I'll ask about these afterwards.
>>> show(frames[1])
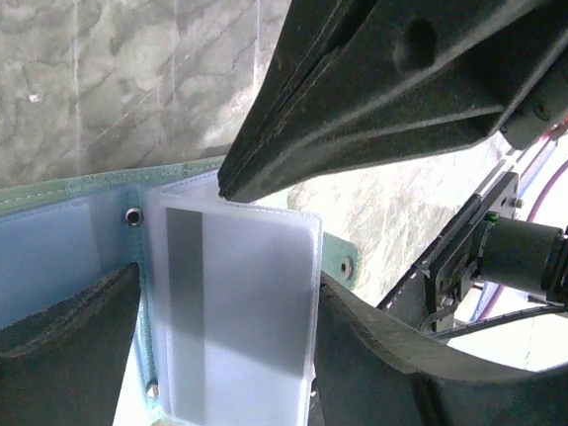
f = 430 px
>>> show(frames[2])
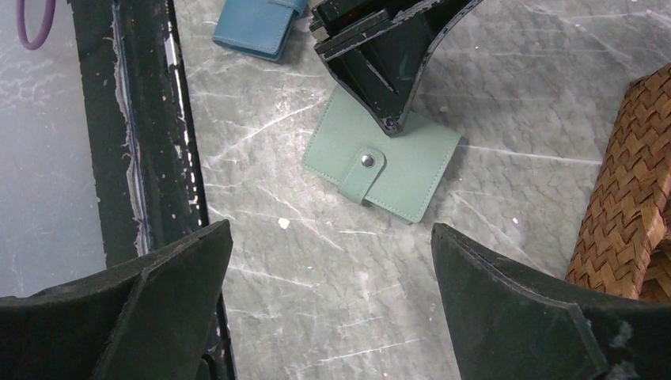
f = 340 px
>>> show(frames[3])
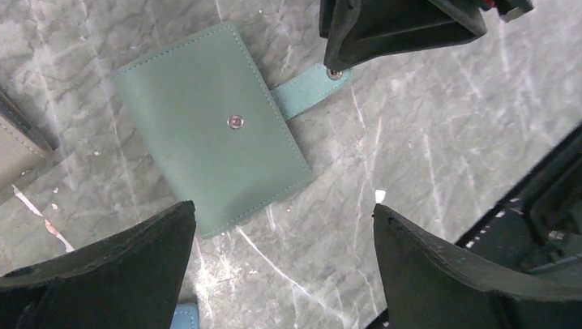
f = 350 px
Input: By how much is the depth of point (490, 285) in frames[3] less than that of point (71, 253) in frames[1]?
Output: 6.2 cm
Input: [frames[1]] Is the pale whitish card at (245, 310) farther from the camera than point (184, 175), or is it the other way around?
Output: point (184, 175)
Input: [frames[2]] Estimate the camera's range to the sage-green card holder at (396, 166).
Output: about 26.1 cm
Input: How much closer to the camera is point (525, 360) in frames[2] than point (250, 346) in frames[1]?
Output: 6.5 cm
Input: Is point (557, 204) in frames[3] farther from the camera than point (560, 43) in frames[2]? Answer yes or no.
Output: yes
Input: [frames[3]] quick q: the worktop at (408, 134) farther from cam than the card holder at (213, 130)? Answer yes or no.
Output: yes
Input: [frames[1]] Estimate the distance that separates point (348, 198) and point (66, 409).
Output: about 19.3 cm
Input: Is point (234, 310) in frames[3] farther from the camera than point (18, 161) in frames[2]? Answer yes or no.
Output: no
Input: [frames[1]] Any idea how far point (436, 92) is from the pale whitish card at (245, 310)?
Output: about 8.2 cm
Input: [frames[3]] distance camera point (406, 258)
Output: about 10.4 cm
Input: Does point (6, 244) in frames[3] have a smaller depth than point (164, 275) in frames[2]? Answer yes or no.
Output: no
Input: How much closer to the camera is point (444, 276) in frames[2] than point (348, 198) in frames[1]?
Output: 12.2 cm
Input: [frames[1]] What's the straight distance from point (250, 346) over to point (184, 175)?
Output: about 6.7 cm
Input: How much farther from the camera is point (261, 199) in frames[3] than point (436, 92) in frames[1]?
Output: 9.6 cm
